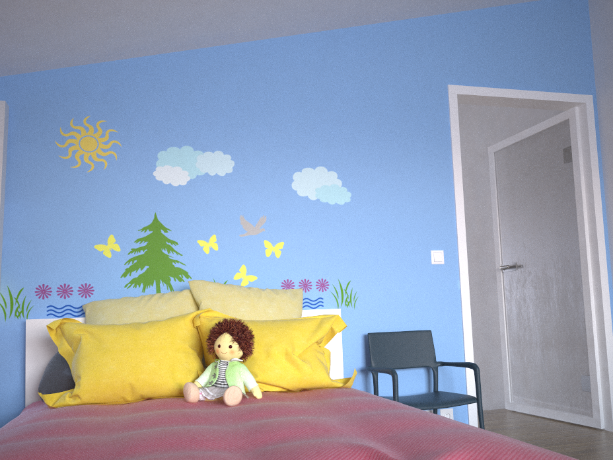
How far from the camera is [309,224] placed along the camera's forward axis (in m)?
3.22

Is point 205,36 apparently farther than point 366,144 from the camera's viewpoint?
No

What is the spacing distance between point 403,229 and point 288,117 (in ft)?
2.96

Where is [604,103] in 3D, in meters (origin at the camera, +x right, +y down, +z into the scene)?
(1.90, -0.81, 3.79)

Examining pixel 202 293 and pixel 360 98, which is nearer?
pixel 202 293

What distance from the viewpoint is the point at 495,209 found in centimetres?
462

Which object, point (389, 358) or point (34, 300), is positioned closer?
point (34, 300)

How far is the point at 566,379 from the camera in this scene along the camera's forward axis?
152 inches

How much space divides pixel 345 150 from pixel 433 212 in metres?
0.63

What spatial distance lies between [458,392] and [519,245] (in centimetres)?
152

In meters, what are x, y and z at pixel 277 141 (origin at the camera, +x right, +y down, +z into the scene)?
(-0.16, -0.49, 3.25)

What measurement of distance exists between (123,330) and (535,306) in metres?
3.02

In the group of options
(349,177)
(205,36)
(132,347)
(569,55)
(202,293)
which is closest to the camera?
(132,347)

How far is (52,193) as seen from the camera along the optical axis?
9.53ft

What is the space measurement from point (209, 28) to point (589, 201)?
8.40ft

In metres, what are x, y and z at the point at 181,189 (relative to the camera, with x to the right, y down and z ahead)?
(-0.65, -0.21, 3.07)

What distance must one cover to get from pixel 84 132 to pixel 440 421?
2.28m

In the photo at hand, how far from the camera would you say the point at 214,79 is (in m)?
3.21

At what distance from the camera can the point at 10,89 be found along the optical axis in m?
2.93

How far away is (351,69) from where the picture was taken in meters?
3.43

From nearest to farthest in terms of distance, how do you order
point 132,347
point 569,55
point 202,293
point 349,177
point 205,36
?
point 132,347, point 202,293, point 205,36, point 349,177, point 569,55

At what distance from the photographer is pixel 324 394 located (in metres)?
2.24

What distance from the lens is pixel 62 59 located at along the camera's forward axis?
293 cm
